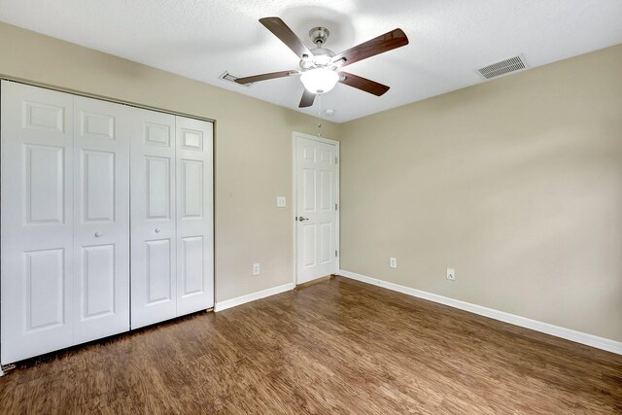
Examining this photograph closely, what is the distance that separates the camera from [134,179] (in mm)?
2346

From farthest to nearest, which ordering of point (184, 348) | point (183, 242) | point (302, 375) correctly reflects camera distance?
1. point (183, 242)
2. point (184, 348)
3. point (302, 375)

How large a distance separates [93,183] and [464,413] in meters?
3.05

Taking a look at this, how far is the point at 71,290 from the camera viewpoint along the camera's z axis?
208 cm

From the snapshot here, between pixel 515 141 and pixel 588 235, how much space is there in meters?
0.99

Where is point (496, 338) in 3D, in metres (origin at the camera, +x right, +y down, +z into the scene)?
(1.60, 1.14, 2.27)

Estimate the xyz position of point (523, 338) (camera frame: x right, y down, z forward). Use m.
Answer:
(1.84, 1.14, 2.28)

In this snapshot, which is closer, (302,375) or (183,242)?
(302,375)

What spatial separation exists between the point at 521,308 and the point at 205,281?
10.3 feet

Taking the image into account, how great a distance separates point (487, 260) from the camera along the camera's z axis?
270 cm

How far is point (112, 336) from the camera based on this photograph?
90.0 inches

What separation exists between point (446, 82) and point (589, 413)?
8.96 ft

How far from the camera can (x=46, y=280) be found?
6.52ft

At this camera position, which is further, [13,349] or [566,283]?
[566,283]

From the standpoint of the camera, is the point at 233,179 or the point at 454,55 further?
the point at 233,179

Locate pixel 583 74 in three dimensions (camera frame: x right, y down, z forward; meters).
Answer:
(2.26, -1.10, 2.18)

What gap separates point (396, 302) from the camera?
3068 mm

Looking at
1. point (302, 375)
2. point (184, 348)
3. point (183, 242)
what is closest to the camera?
point (302, 375)

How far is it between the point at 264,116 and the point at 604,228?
11.1 ft

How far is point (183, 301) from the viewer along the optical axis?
8.65 feet

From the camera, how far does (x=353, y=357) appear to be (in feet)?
6.59

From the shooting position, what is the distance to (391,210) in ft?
11.5

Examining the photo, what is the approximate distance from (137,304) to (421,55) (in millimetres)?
3295
